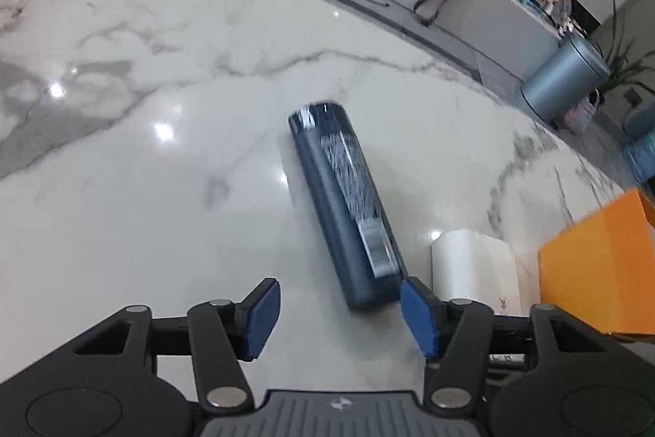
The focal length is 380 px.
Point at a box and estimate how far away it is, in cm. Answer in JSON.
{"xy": [601, 270], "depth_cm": 23.8}
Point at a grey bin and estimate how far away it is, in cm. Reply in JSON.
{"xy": [575, 69], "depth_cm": 131.2}
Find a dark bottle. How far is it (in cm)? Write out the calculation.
Location: (368, 263)
Edge pixels: (317, 214), (377, 193)
Apparent size = sqrt((377 - 317)^2 + (214 - 193)^2) = 64 px
Physical size ≈ 3.6 cm
Distance from the camera = focal length * physical size / apparent size = 380 * 3.6 / 64 = 21.4 cm
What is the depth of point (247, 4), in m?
0.32
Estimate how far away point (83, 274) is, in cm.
15.3
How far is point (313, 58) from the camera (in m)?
0.32
